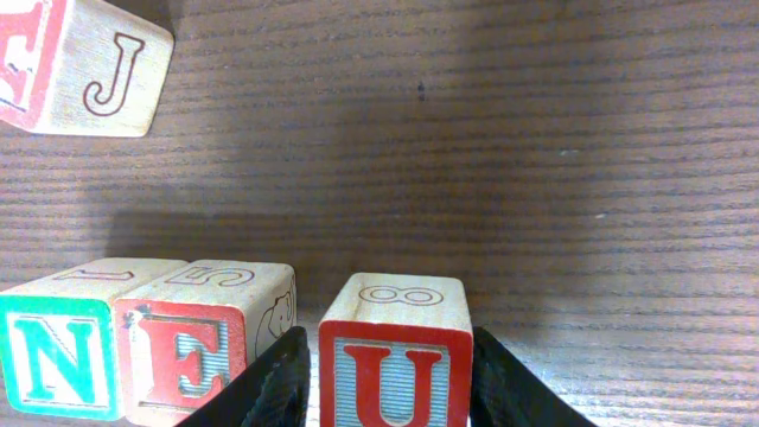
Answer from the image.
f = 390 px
How far are the pincers' tips from the patterned cube near <56, 325>? Reply in plain English.
=> Distance from the fingertips to the patterned cube near <56, 325>: 2.8 inches.
